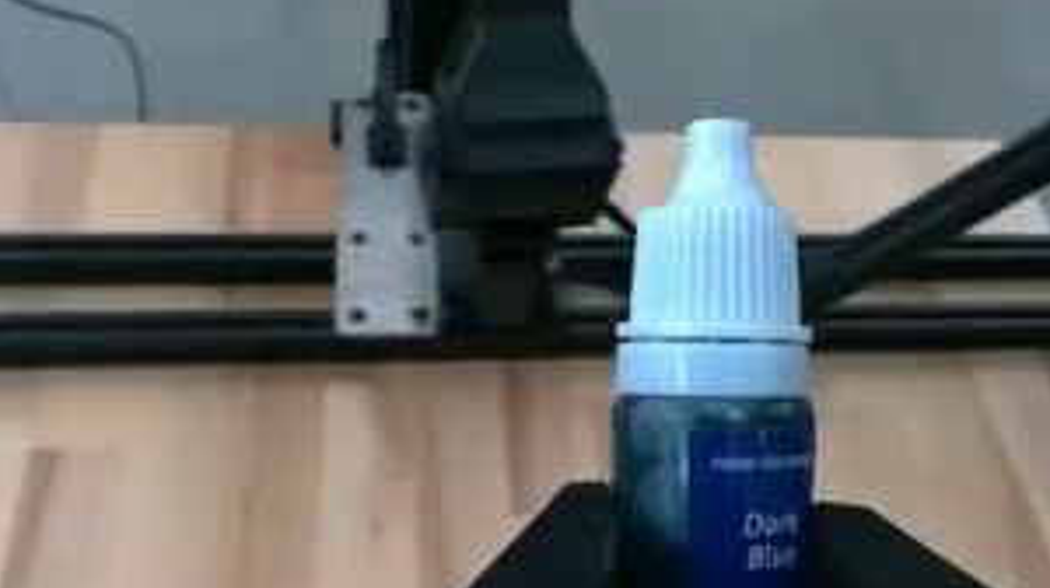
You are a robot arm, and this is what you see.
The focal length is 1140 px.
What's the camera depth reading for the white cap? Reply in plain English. I'd say 98 mm.
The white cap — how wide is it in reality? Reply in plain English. Approximately 14 mm.
